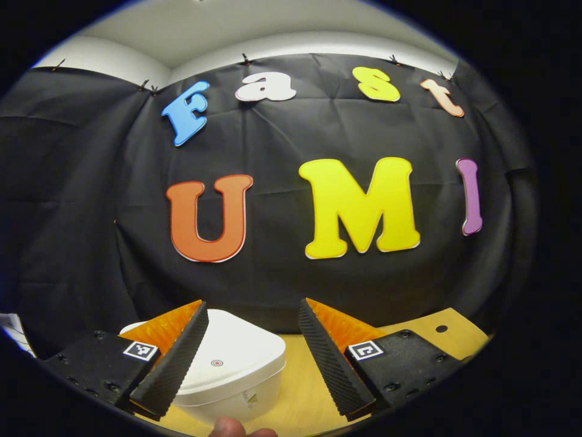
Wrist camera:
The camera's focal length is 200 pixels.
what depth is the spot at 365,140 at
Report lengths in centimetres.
Close to 52.5 centimetres.
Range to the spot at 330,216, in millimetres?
About 518 millimetres from the camera.
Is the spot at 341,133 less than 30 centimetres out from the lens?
no
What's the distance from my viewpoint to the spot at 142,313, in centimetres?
The spot at 142,313 sits about 53.6 centimetres away.
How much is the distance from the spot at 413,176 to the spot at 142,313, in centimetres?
Around 114.7 centimetres.
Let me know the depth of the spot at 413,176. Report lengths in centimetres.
About 49.0 centimetres from the camera.
